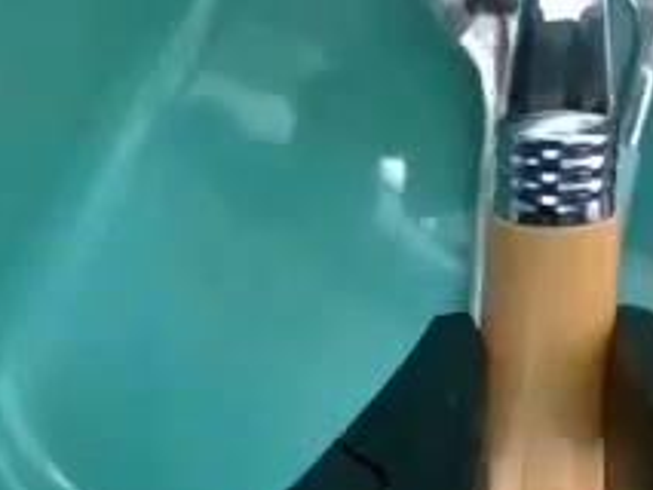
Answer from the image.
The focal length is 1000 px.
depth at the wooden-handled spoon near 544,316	9 cm
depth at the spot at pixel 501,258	10 cm
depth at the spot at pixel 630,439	9 cm
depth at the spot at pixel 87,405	24 cm
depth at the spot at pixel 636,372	9 cm
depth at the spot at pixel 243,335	23 cm
